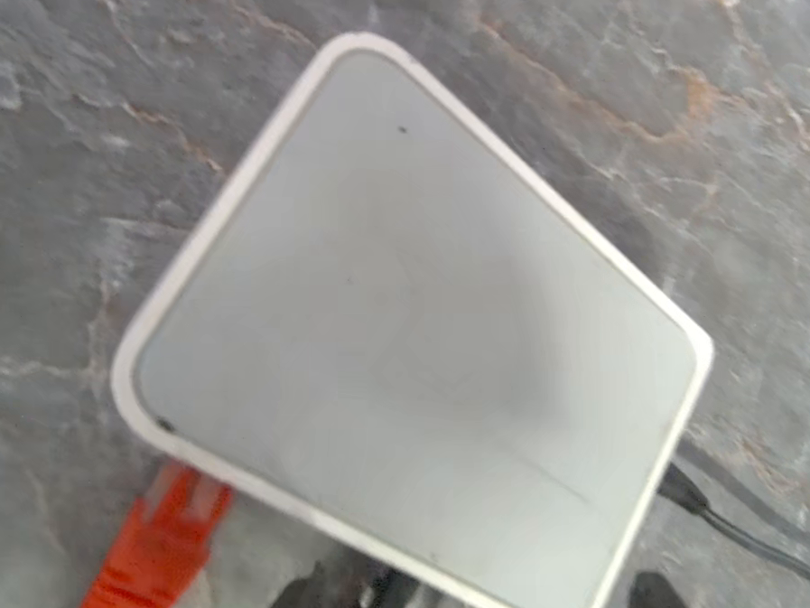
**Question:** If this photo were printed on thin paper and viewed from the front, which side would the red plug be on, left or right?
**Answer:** Left.

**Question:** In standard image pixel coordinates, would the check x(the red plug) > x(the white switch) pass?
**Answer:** No.

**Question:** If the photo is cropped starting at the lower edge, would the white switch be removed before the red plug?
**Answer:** No.

